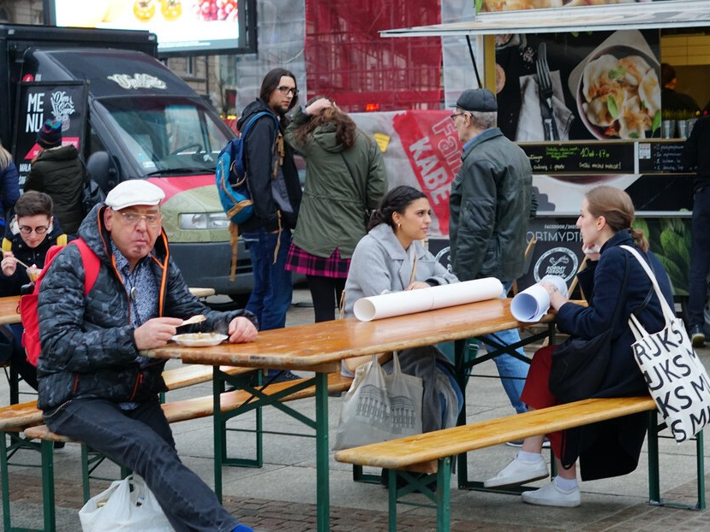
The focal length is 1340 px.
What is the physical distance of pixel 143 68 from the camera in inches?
528

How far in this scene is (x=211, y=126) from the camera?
44.0 ft

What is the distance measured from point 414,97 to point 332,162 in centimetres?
702

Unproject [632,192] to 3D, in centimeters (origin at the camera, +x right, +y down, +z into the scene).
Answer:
(221, -59, 1066)

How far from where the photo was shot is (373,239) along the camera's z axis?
643 cm

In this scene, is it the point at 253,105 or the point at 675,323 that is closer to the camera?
the point at 675,323

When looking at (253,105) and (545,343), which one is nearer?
(253,105)

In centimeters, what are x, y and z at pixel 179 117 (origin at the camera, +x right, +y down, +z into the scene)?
(-173, -146, 1317)

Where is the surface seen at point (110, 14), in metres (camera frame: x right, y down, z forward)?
(-3.60, -3.71, 19.71)

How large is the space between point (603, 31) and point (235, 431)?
16.5ft

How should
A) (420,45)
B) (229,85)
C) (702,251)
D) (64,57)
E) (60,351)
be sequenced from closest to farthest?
(60,351) < (702,251) < (64,57) < (420,45) < (229,85)

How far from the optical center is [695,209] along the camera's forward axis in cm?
1026

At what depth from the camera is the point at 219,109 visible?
39051mm

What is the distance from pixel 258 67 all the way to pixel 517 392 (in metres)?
11.0

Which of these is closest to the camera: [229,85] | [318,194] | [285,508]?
[285,508]

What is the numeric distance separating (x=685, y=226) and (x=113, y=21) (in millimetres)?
11525

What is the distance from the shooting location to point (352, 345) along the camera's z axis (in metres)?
5.20

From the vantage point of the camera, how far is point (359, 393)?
5859 mm

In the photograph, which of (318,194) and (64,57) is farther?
(64,57)

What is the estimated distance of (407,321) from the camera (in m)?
5.90

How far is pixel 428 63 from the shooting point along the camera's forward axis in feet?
50.3

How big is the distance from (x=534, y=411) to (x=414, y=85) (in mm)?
10074

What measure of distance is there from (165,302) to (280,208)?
127 inches
